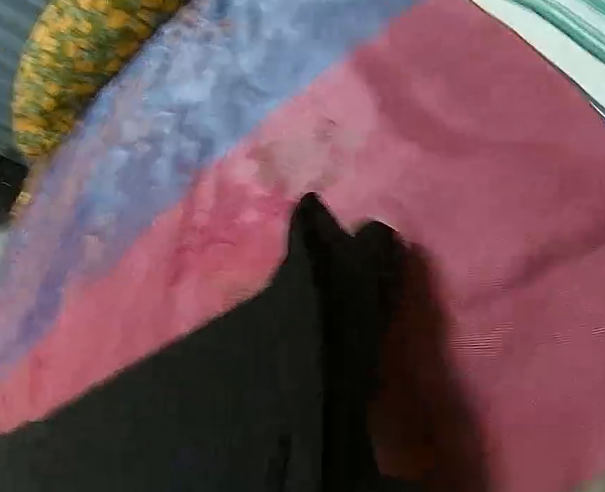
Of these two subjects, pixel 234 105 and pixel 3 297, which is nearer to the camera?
pixel 234 105

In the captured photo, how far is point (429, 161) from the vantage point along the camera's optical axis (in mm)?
149

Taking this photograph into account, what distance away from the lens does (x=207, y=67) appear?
404 mm

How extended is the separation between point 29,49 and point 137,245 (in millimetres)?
983

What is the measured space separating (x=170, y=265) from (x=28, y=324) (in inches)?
13.57

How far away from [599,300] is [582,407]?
28 millimetres

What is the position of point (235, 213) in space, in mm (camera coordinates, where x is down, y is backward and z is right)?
(-17, -224, -35)

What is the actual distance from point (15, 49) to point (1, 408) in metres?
2.365

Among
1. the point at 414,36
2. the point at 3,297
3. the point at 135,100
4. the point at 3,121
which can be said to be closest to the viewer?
the point at 414,36

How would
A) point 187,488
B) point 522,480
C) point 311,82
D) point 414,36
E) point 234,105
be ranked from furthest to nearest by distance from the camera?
point 234,105 → point 311,82 → point 414,36 → point 187,488 → point 522,480

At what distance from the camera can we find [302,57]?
0.850ft

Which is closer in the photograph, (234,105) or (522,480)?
(522,480)

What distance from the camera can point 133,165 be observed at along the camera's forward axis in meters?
0.404

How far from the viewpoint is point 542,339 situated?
9.9 cm

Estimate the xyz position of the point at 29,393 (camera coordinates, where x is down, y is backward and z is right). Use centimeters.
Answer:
(13.0, -34.6, -27.1)

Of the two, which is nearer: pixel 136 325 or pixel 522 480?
pixel 522 480

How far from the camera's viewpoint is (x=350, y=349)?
11.1 centimetres

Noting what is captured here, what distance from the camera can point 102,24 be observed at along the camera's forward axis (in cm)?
78.2

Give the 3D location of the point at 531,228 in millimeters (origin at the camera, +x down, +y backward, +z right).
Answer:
(-7, -111, 64)

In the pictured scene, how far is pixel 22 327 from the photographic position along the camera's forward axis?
18.75 inches

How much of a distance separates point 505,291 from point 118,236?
0.307 m

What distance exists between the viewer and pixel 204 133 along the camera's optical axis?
1.012 ft

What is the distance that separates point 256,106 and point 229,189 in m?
0.067
